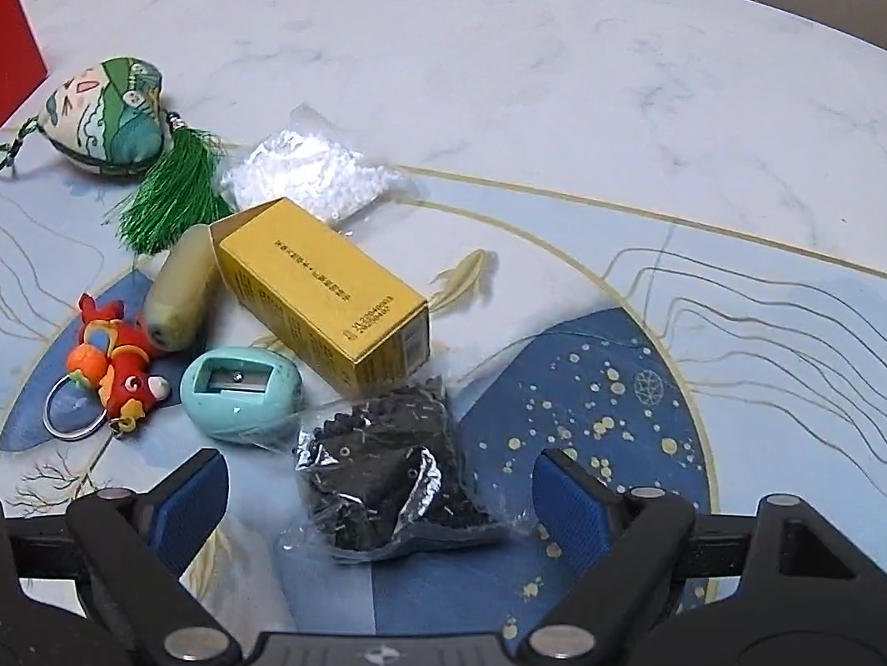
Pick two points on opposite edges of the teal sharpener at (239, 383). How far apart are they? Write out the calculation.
Physical size ≈ 2.9 cm
Edges: (235, 441), (243, 347)
Size in the image = √((243 − 235)² + (441 − 347)²) = 94 px
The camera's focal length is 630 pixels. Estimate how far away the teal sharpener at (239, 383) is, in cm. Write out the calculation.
Distance from the camera = focal length × physical size ÷ size in the image = 630 × 2.9 ÷ 94 = 19.4 cm
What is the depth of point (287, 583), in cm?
16.3
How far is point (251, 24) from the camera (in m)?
0.375
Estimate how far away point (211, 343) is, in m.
0.217
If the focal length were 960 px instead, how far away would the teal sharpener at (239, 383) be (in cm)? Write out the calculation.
Distance from the camera = focal length × physical size ÷ size in the image = 960 × 2.9 ÷ 94 = 29.6 cm
